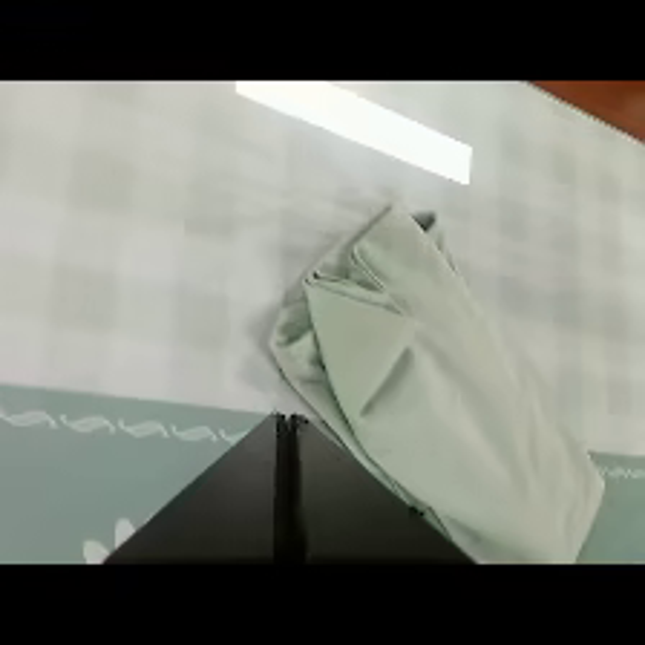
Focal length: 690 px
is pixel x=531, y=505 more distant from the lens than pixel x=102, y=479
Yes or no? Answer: Yes
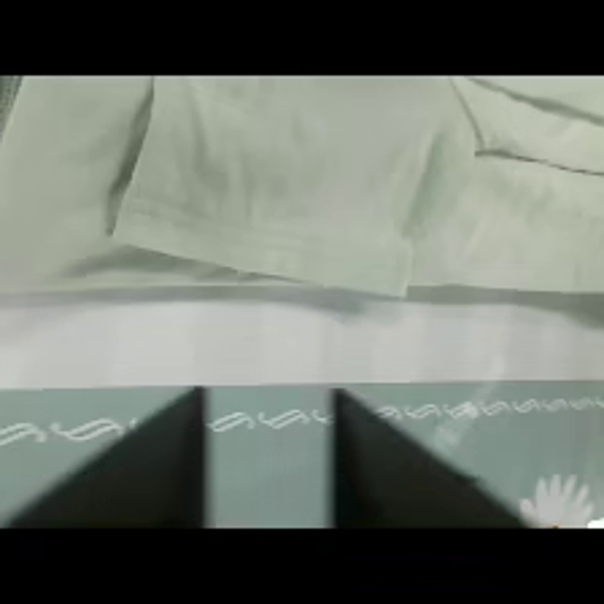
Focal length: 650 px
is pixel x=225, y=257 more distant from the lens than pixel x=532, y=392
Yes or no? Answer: No
